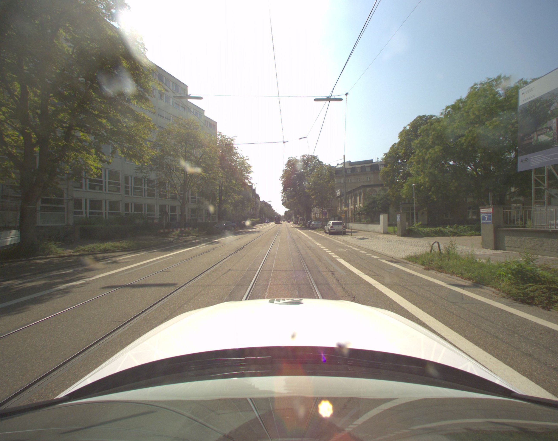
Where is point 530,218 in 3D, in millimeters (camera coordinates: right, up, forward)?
(10397, 13, 8782)

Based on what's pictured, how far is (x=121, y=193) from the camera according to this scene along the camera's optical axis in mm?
26474

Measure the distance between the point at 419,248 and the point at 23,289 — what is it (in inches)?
567

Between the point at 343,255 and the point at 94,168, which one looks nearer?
the point at 343,255

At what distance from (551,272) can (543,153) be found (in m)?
6.76

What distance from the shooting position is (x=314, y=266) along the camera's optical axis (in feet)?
22.1

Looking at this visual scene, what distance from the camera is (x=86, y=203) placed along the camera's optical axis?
23.5 metres

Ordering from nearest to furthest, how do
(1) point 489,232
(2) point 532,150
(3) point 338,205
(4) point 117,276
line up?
(4) point 117,276 → (2) point 532,150 → (1) point 489,232 → (3) point 338,205

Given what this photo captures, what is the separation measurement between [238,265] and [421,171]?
76.8 feet

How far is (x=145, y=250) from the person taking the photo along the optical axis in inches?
456

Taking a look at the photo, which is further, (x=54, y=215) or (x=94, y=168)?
(x=54, y=215)

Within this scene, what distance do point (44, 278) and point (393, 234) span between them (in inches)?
810

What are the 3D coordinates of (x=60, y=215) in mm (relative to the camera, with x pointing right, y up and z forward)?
(-17949, 263, 16856)

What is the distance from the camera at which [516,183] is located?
1704 centimetres

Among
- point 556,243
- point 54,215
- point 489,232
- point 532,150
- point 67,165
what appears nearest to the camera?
point 556,243

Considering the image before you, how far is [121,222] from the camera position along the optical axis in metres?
23.5

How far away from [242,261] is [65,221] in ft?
60.9

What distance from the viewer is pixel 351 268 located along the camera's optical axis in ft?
21.5

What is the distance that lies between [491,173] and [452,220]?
19189 millimetres

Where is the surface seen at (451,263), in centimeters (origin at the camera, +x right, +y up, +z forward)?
(502, -131, 623)

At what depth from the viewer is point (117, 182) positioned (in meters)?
26.1

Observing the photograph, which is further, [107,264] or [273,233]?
[273,233]

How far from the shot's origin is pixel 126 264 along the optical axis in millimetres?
7639
